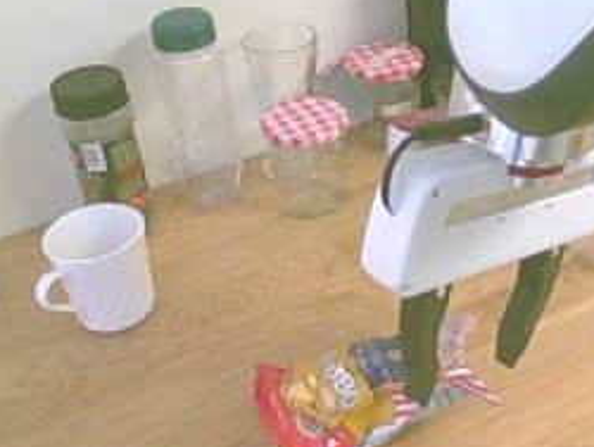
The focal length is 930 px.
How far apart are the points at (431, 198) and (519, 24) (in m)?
0.15
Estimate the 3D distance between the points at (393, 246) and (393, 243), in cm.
0.1
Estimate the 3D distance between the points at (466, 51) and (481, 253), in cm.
18.3
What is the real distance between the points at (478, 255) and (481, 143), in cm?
6.9
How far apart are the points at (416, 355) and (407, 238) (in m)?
0.11
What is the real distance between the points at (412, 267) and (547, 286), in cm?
15.3
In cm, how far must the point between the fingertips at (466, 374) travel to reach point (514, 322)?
5.0
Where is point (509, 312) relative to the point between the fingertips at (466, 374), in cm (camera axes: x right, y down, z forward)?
3.1, -4.1, 1.3
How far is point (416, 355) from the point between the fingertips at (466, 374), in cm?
6.2
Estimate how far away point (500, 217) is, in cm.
54.6
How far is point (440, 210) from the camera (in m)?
0.51
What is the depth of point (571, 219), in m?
0.60
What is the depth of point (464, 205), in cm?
52.3
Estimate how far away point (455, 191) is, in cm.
50.7
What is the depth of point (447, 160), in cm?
50.5
